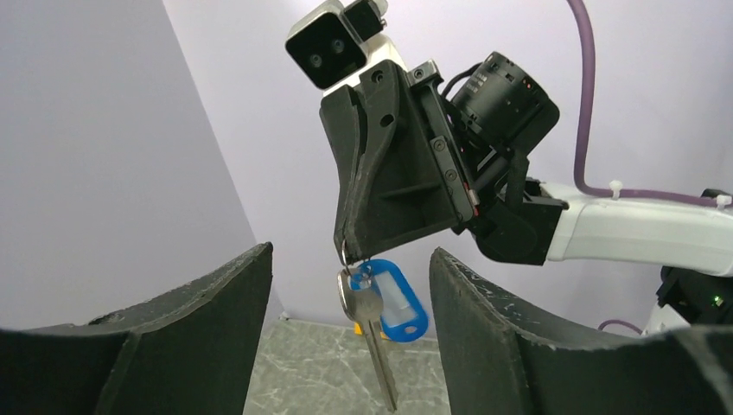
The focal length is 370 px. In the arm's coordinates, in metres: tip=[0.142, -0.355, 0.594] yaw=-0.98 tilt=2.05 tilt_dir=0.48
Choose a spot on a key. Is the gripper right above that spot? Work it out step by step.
Key: pixel (362, 304)
Going straight down, the gripper lands at: (358, 286)
Error right in the picture ≈ -0.001 m
Error up in the picture ≈ -0.001 m
Picture right, in the arm's axes = (cos(yaw), sin(yaw)) = (cos(-0.98), sin(-0.98)) = (0.557, -0.830)
Picture up, in the arm's axes = (-sin(yaw), cos(yaw)) = (0.830, 0.557)
Move = error right × picture right + error up × picture up = -0.001 × (0.557, -0.830) + (-0.001) × (0.830, 0.557) = (-0.001, 0.000) m
New position = tip + move = (0.142, -0.355) + (-0.001, 0.000) = (0.141, -0.355) m
Distance to move = √((-0.001)² + 0.000²) = 0.001 m
Lined up (within 0.02 m)? 0.001 < 0.02, so yes
